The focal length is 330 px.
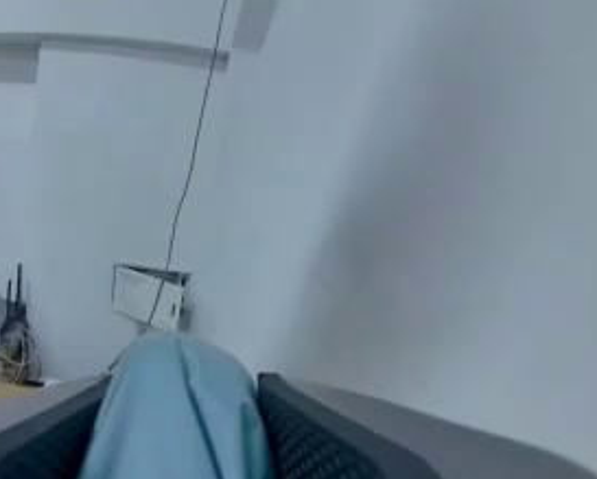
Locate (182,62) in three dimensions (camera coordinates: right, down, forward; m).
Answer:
(-0.354, -0.586, 0.948)

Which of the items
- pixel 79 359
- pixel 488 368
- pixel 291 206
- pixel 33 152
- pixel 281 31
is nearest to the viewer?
pixel 488 368

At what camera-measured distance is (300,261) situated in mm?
575

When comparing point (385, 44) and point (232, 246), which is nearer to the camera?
point (385, 44)

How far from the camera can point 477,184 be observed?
0.894ft

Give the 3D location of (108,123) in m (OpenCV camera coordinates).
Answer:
(-0.610, -0.388, 0.923)

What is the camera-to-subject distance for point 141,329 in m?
1.156

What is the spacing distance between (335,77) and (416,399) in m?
0.457

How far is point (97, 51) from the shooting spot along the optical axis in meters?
0.841

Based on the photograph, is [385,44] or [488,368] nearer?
[488,368]

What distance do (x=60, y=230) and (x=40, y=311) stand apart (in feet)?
1.189

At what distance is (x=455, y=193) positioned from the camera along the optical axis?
0.965 feet

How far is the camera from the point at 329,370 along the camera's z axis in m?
0.445

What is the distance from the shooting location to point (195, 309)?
45.27 inches

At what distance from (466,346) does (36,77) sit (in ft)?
4.445

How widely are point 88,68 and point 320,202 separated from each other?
0.915m

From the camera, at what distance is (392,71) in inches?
15.08

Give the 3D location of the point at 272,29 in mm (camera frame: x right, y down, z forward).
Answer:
(-45, -569, 811)

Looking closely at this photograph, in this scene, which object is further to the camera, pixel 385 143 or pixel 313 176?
pixel 313 176

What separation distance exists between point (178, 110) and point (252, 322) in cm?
72.1

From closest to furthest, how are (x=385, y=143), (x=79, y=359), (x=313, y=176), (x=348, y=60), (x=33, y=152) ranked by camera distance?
(x=385, y=143) < (x=348, y=60) < (x=313, y=176) < (x=33, y=152) < (x=79, y=359)

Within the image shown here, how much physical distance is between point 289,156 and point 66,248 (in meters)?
0.896

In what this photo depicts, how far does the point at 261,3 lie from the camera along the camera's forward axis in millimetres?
837
